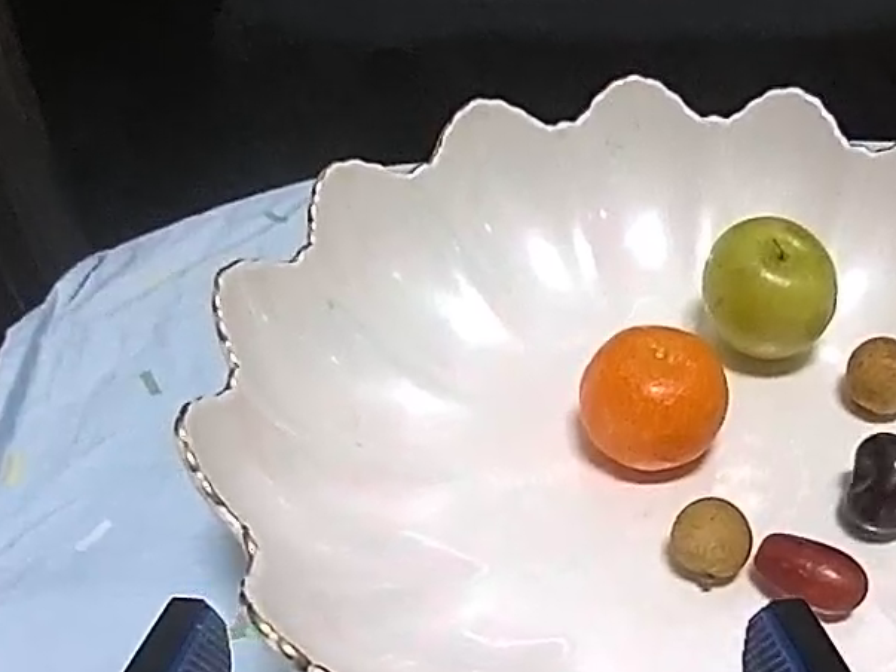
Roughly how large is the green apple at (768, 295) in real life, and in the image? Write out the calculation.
True span ≈ 4.8 cm
Edge pixels: (768, 216), (768, 360)
Apparent span = 360 − 216 = 144 px
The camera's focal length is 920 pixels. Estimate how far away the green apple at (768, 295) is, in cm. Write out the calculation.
Distance from the camera = focal length × true span ÷ apparent span = 920 × 4.8 ÷ 144 = 30.7 cm
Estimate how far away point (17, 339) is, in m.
0.353
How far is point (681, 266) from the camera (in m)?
0.340
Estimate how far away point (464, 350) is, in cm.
31.6
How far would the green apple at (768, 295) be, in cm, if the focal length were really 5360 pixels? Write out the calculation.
Distance from the camera = focal length × true span ÷ apparent span = 5360 × 4.8 ÷ 144 = 178.7 cm
